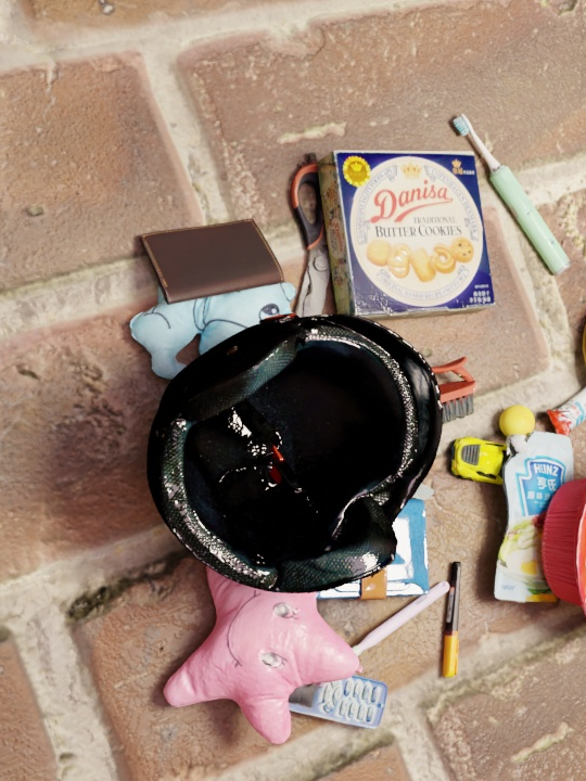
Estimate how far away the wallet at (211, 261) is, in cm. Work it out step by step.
Edges: (153, 268), (270, 247)
Physical size ≈ 12.0 cm
Apparent size = √((270 − 153)² + (268 − 247)²) = 119 px
Focal length ≈ 1000 px
Distance from the camera = focal length × physical size / apparent size = 1000 × 12.0 / 119 = 100.8 cm
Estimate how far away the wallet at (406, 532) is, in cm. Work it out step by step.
Edges: (420, 498), (320, 599)
Physical size ≈ 14.8 cm
Apparent size = √((420 − 320)² + (599 − 498)²) = 142 px
Distance from the camera = focal length × physical size / apparent size = 1000 × 14.8 / 142 = 104.2 cm
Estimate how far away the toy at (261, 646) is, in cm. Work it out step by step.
Edges: (214, 615), (360, 669)
Physical size ≈ 15.0 cm
Apparent size = √((360 − 214)² + (669 − 615)²) = 156 px
Distance from the camera = focal length × physical size / apparent size = 1000 × 15.0 / 156 = 96.2 cm
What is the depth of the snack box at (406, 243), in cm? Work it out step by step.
Edges: (325, 233), (485, 233)
Physical size ≈ 17.7 cm
Apparent size = 485 − 325 = 160 px
Distance from the camera = focal length × physical size / apparent size = 1000 × 17.7 / 160 = 110.6 cm
